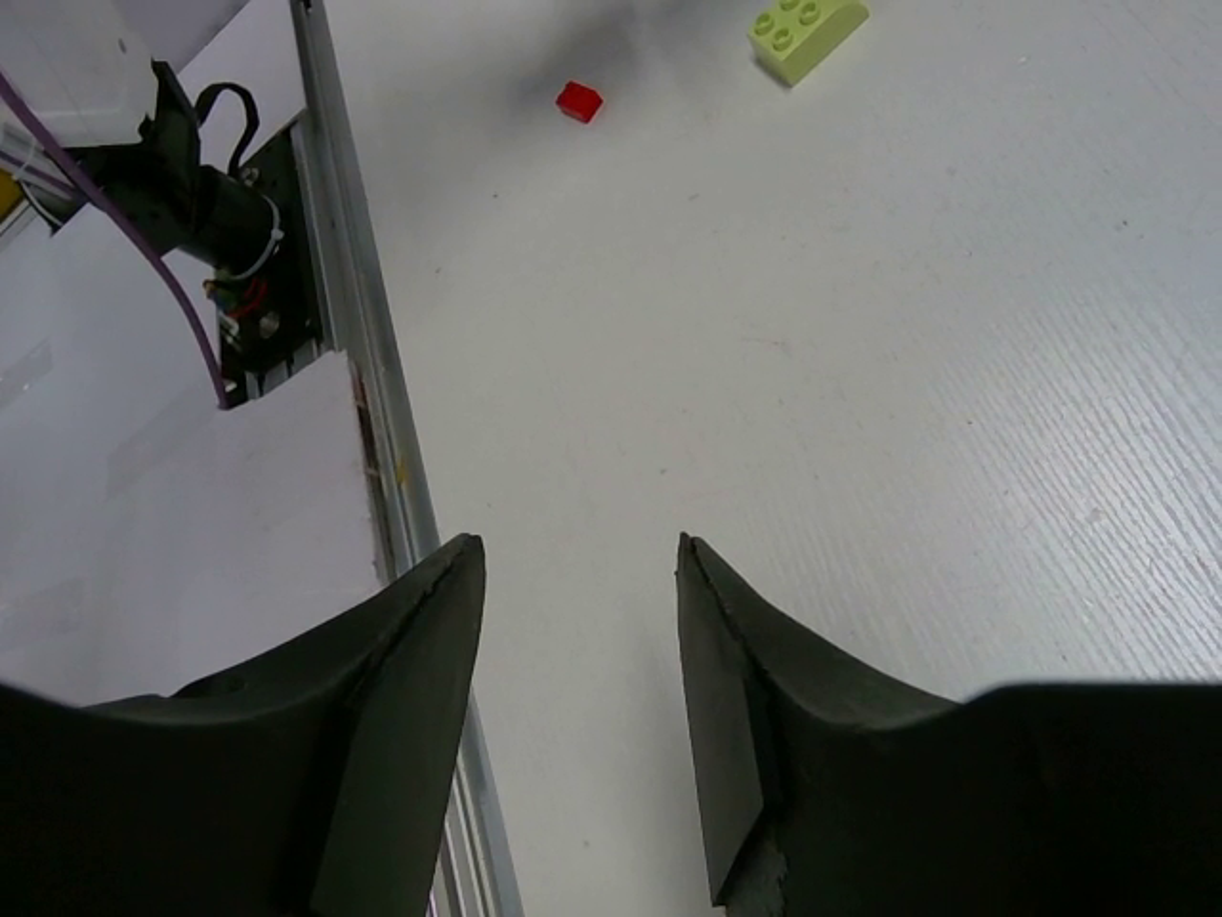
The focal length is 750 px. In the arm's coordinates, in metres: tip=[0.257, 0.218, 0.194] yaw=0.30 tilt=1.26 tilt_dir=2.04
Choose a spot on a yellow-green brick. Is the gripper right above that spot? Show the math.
Yellow-green brick: pixel (795, 33)
Going straight down, the gripper lands at: (806, 639)
Gap right in the picture ≈ 0.024 m
Gap up in the picture ≈ 0.279 m
Picture right, in the arm's axes = (cos(yaw), sin(yaw)) = (cos(0.30), sin(0.30)) = (0.955, 0.296)
Picture up, in the arm's axes = (-sin(yaw), cos(yaw)) = (-0.296, 0.955)
Move = gap right · picture right + gap up · picture up = 0.024 · (0.955, 0.296) + 0.279 · (-0.296, 0.955) = (-0.060, 0.274) m
Target = tip + move = (0.257, 0.218) + (-0.060, 0.274) = (0.197, 0.492) m
Distance to move = √((-0.060)² + 0.274²) = 0.280 m
Lined up (within 0.02 m)? 0.280 ≥ 0.02, so no
